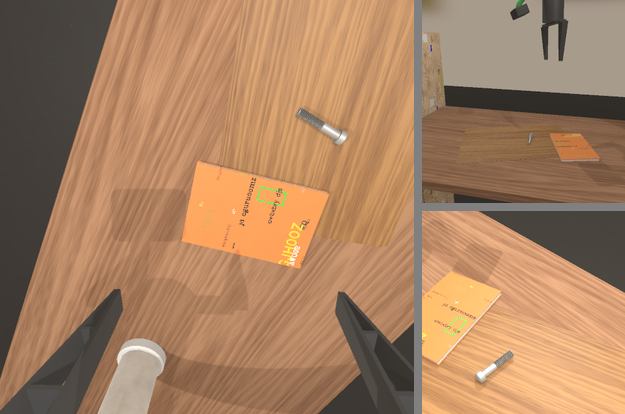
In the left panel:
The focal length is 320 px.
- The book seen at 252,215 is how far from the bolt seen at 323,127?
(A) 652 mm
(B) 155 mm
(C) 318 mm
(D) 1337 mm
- (B)
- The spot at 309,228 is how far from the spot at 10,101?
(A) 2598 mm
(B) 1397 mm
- (B)
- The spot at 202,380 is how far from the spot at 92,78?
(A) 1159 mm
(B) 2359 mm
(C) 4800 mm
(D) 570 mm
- (A)
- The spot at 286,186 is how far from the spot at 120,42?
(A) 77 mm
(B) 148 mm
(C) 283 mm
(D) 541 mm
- (C)
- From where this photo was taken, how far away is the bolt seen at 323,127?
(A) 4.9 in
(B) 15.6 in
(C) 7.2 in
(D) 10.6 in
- (B)
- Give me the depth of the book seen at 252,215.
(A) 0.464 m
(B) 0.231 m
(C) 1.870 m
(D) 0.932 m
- (A)
